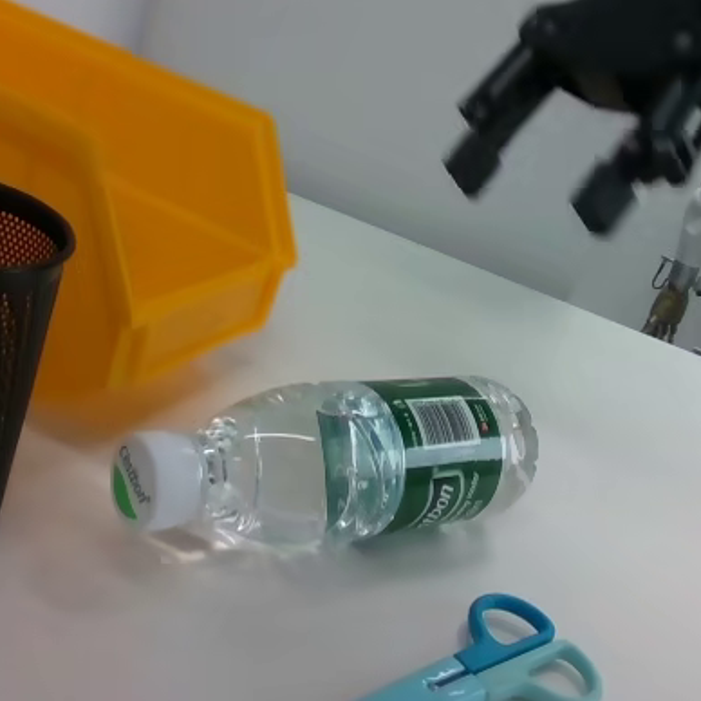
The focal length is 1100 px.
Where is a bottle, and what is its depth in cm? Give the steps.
Location: (309, 463)
Opposite edges: (320, 384), (329, 543)
Span in the image = √((329 - 320)² + (543 - 384)²) = 159 px
Physical span ≈ 5.7 cm
Distance = focal length · physical span / span in the image = 1100 · 5.7 / 159 = 39.4 cm
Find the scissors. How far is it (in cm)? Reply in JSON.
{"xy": [490, 672], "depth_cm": 36.4}
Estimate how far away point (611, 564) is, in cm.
47.5
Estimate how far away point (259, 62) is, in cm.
86.4
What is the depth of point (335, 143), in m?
0.86
